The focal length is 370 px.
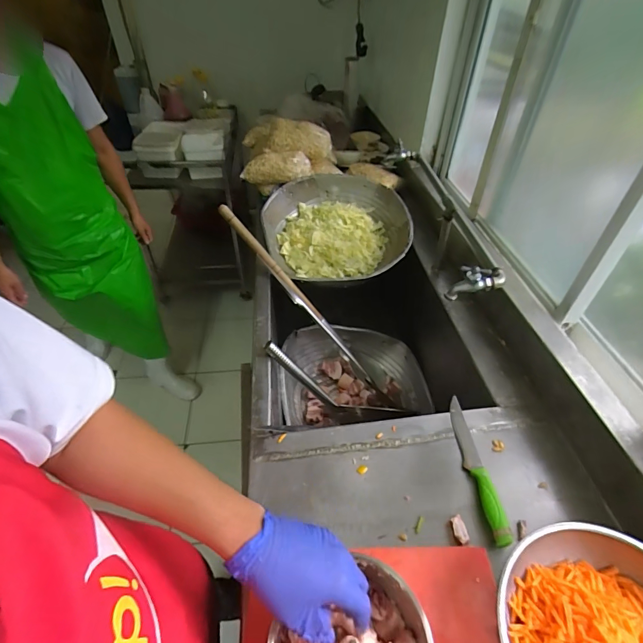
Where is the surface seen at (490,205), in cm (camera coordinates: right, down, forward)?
(49.5, -33.9, 109.8)

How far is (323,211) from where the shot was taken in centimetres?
132.6

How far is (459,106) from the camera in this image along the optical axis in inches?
51.34

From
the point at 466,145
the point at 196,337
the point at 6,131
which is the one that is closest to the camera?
the point at 6,131

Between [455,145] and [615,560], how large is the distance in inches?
50.11

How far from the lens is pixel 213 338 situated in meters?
2.016

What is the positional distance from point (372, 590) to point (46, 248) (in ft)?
4.600

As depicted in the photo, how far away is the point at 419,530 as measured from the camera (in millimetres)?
596

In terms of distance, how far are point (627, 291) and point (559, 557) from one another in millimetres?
1127

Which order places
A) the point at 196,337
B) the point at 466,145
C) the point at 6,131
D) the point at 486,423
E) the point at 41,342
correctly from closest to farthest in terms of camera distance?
the point at 41,342 < the point at 486,423 < the point at 6,131 < the point at 466,145 < the point at 196,337

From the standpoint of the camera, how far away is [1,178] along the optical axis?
1096 mm

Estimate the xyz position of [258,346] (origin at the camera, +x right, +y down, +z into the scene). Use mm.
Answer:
(-144, 57, 860)

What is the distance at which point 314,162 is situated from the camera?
1.345m

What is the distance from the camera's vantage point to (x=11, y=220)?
1.187m

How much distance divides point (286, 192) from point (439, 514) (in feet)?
3.604

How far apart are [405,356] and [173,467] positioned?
0.968 meters

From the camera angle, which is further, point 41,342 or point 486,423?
point 486,423

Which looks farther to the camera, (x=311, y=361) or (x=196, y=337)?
(x=196, y=337)

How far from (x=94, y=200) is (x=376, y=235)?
3.217ft

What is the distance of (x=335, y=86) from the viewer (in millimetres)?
1962

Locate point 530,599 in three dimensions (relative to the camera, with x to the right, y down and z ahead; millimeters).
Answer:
(276, 368, 494)

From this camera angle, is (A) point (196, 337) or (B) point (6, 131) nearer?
(B) point (6, 131)

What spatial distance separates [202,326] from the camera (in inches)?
83.15
